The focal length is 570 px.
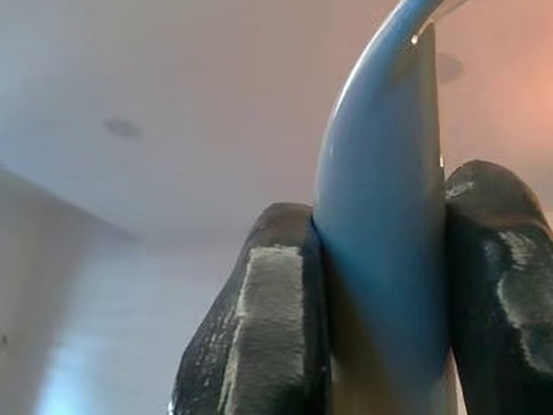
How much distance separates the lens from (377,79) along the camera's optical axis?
7.5cm

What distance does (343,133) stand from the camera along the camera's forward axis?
0.078 meters

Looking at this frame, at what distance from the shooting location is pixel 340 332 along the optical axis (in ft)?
0.273

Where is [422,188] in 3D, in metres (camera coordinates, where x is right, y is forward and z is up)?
(0.020, 0.078, 0.003)

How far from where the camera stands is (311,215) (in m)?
0.083

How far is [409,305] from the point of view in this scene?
0.079 metres

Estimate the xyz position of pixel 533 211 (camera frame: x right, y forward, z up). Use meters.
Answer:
(0.036, 0.076, 0.000)

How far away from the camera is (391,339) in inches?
3.17

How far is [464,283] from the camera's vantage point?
0.071 m

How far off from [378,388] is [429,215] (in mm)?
27

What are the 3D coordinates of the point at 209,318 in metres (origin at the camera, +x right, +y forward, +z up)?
(-0.007, 0.064, -0.012)

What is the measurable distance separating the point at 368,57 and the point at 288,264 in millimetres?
30

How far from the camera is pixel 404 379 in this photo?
8.2cm

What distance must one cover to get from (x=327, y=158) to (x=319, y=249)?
0.013m

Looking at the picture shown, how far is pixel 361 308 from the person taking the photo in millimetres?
81
